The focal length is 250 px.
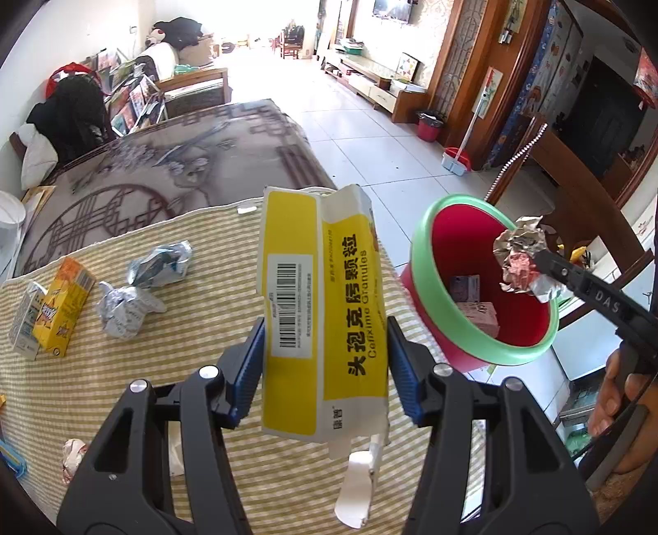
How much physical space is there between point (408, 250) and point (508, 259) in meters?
1.138

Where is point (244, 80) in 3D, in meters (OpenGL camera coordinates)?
(-1.099, 2.381, -2.645)

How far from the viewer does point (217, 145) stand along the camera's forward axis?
423 millimetres

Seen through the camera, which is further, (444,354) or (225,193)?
(225,193)

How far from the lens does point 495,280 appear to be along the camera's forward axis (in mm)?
375

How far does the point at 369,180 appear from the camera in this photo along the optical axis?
1607 mm

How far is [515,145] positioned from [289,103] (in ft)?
7.804

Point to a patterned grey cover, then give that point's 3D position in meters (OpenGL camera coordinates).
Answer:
[164, 172], at (-0.292, 0.156, -0.369)

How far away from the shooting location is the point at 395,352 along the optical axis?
94 mm

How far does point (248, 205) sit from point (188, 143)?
0.253m

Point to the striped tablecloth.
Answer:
[119,387]

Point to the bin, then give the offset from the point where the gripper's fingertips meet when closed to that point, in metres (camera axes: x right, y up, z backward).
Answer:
[428, 288], offset (0.104, 0.004, -0.114)

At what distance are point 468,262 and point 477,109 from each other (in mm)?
1805

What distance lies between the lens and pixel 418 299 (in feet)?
0.877

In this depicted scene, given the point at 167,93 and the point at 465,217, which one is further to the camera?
the point at 167,93

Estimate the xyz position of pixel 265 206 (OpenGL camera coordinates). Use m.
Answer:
(-0.029, 0.024, -0.114)

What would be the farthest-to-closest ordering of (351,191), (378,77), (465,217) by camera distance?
1. (378,77)
2. (465,217)
3. (351,191)

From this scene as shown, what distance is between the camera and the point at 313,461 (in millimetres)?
176

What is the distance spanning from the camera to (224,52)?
333.5cm

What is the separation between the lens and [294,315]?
0.101 m

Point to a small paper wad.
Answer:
(73,453)
